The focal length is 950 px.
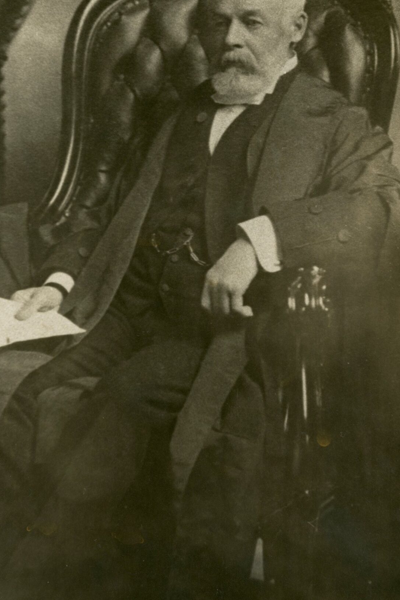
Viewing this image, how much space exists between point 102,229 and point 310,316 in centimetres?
81

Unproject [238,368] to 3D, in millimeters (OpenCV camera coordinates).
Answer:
(126, 221, 3093)

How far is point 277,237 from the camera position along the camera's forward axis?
3.12m

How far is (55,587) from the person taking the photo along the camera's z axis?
300cm

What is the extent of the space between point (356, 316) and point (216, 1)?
4.01ft

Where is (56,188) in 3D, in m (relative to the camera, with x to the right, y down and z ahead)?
(-0.52, -0.40, 3.39)

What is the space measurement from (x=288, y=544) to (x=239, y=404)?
0.46 m

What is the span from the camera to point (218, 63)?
3.33 metres

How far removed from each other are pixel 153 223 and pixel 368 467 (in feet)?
3.56

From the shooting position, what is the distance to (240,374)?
3.09 metres

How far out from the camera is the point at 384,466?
3102mm

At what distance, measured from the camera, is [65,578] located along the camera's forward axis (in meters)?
3.00

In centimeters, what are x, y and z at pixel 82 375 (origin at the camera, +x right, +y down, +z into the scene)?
(-39, 25, 317)

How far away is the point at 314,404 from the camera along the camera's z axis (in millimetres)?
3057

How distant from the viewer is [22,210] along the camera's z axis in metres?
3.38

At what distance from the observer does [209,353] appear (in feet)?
10.3

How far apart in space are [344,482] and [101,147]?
56.4 inches

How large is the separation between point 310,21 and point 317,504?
1.67 m
